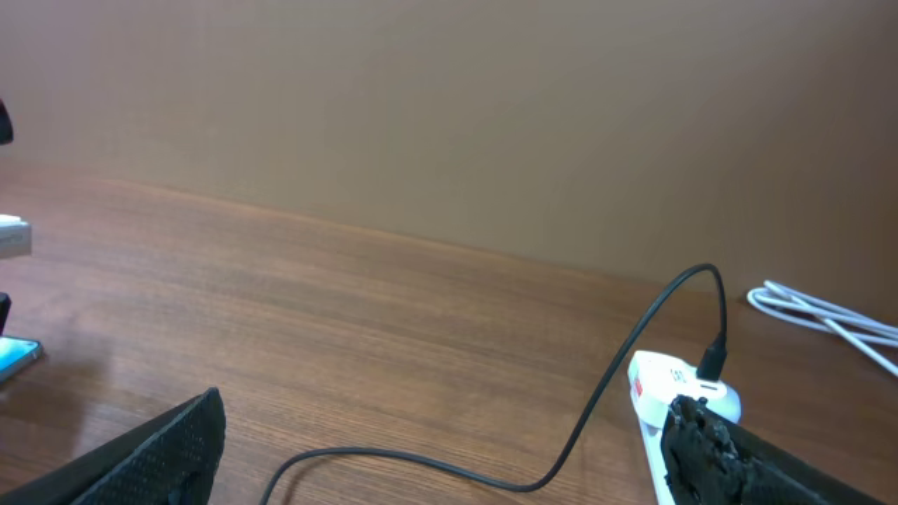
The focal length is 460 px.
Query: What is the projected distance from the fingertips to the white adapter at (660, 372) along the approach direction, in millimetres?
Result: 199
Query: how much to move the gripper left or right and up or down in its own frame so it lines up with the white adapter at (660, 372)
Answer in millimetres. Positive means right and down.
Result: [+159, +151]
